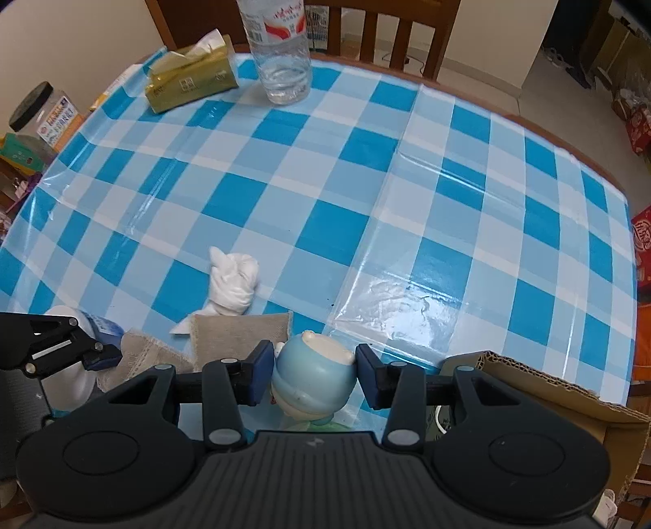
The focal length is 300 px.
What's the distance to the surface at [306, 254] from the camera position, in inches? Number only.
10.7
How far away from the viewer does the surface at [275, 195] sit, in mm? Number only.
292
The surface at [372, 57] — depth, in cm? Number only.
58.1
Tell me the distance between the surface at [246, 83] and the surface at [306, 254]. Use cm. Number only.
28.2
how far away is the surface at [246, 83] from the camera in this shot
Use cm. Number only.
35.5
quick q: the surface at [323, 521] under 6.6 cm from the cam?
Yes
